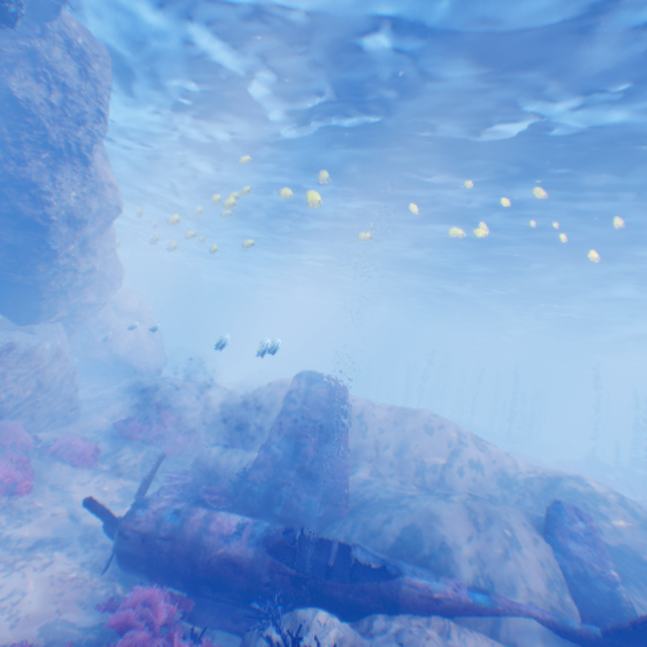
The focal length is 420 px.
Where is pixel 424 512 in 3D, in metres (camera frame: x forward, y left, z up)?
(9.00, -2.07, -3.84)

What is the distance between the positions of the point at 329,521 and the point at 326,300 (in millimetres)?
51152

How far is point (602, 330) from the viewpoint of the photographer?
42704mm

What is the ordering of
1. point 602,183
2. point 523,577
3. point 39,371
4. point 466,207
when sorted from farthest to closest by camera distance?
point 466,207, point 602,183, point 39,371, point 523,577

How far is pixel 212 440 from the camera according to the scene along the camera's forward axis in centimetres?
1574

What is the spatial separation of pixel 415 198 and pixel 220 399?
12.9 m

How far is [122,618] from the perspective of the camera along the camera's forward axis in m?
7.21

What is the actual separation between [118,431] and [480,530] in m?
12.2

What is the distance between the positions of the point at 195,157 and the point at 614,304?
30.9 m

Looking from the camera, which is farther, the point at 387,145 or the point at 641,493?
the point at 641,493

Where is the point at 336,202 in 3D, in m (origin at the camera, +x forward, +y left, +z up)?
(22.50, -0.66, 6.57)

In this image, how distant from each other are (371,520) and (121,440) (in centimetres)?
1008

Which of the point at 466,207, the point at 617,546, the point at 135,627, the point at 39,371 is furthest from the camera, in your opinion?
the point at 466,207

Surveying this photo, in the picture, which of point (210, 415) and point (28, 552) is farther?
point (210, 415)

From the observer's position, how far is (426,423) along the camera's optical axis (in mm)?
14503

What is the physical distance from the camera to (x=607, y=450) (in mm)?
64478

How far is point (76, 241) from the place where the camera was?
14.0 meters

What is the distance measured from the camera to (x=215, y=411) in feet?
57.1

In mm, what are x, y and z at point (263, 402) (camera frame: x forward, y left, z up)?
(16660, 2366, -3028)

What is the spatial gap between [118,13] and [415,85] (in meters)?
8.75

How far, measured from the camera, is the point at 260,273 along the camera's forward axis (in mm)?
49664

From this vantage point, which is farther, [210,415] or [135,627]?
[210,415]

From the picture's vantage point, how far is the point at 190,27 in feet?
37.5
